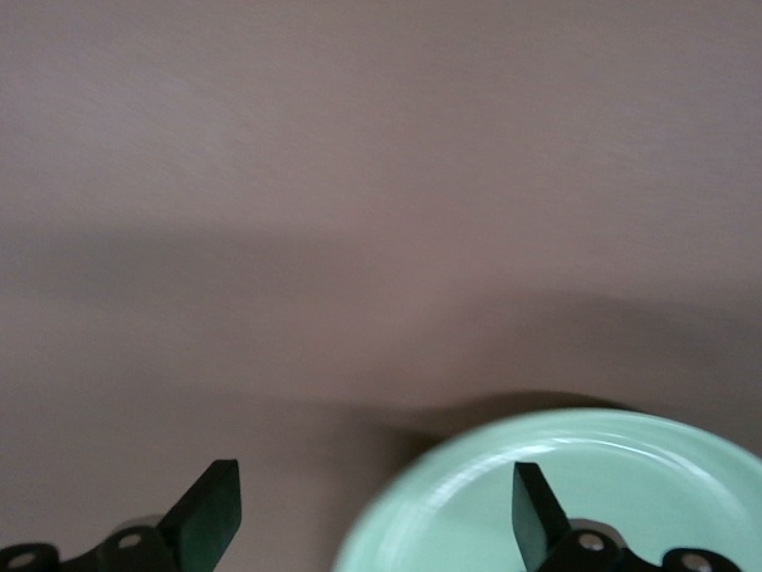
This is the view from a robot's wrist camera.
how much distance between gripper fingers and the green plate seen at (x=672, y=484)
Report lengths in mm. approximately 123 millimeters
